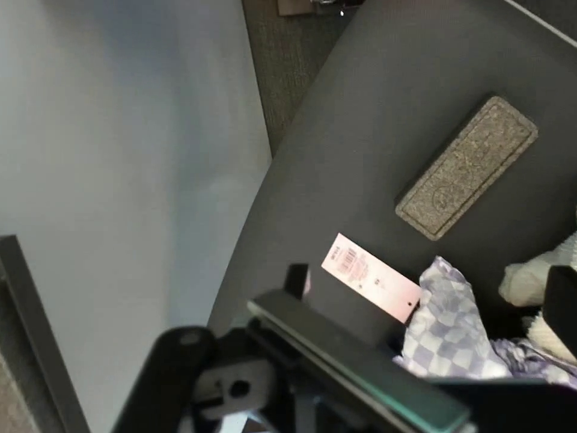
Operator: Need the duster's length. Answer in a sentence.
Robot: Along its longest axis, the duster measures 5.3 inches.
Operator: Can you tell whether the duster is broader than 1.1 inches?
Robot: yep
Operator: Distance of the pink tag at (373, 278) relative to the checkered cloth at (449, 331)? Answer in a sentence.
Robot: The real-world distance between the checkered cloth and the pink tag is approximately 3.8 inches.
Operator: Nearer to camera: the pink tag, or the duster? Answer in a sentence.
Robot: Of the pink tag and the duster, the one in front from the camera's view is the duster.
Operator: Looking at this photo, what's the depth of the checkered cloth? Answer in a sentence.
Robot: In this image, the depth of the checkered cloth is roughly 14.9 inches.
